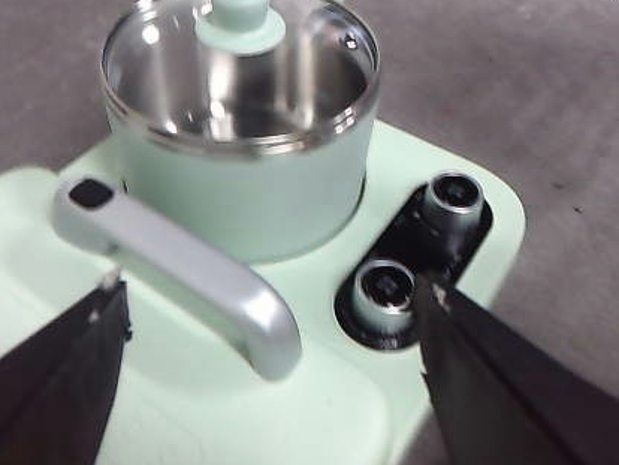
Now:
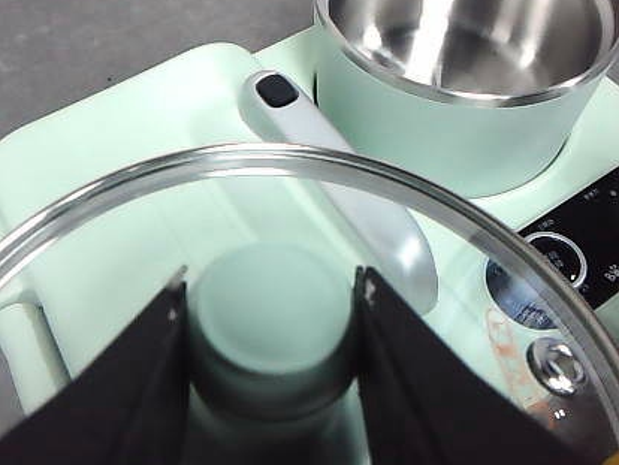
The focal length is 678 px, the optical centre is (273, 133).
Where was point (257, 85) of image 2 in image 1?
[70, 194]
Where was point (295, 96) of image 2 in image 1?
[111, 193]
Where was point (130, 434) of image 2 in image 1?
on the gripper
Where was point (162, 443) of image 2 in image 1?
on the gripper
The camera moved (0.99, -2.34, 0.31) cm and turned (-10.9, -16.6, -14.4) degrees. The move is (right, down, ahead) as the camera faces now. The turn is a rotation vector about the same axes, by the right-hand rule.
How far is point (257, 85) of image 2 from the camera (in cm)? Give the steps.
In image 1: (70, 194)
Lens distortion: small
With the camera's turn undone = (70, 194) rotated by (10.9, 16.6, 14.4) degrees = (278, 39)
Parallax in y = 39 - 85 = -46 px
Pixels from centre = 39 - 133 = -94 px
Depth = (focal length * move down - pixels from centre * move ahead) / parallax = (678 * (-2.34) - (-94) * 0.31) / (-46) = (-1586.52 - (-29.14)) / (-46) = -1557.38 / (-46) = 33.9 cm
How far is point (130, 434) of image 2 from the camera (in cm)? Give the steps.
In image 1: it moves with the camera, so can't triangulate
Depth ≈ 7.6 cm
